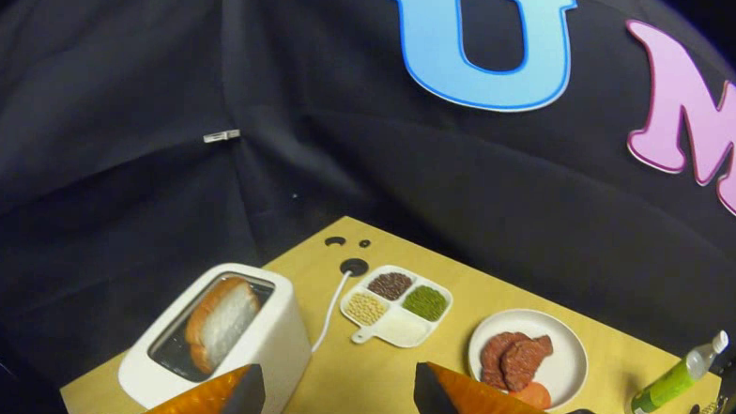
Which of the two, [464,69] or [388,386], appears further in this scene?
[464,69]

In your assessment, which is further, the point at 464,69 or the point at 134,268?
the point at 134,268

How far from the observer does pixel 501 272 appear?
0.588 m

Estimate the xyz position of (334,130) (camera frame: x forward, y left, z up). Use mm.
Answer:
(714, 76, 210)

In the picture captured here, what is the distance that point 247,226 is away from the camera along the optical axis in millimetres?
935

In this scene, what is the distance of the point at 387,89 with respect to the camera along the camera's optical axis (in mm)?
574

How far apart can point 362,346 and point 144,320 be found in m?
0.718

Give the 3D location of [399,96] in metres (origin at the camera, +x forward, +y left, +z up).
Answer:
(0.567, -0.064, 0.251)

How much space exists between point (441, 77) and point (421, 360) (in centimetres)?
52.5

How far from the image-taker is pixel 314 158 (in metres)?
0.811

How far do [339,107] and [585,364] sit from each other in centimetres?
73.6

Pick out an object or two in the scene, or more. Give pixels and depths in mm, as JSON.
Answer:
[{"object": "tabletop", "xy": [353, 390], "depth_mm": 329}]

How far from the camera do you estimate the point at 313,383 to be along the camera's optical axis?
33.6cm

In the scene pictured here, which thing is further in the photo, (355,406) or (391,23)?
(391,23)

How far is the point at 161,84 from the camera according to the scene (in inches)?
23.59

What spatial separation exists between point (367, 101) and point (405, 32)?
0.195 m

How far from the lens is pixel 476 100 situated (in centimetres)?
47.8

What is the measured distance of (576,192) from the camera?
1.419 feet
